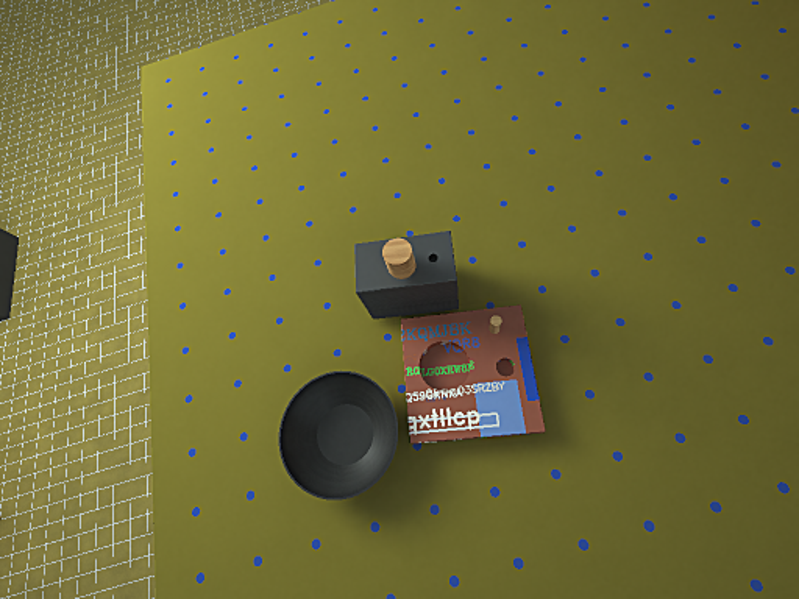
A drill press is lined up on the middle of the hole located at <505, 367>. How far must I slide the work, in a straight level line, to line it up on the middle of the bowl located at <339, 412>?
15.0 centimetres.
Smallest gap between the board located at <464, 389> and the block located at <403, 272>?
0.8 centimetres.
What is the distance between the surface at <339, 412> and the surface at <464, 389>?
11.3 centimetres.
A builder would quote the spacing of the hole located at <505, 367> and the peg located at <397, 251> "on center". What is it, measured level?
11.0 centimetres.
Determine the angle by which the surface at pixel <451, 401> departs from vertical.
90°.
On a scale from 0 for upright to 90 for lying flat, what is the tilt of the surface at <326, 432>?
90°.
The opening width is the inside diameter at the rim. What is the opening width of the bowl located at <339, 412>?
9.9 centimetres.
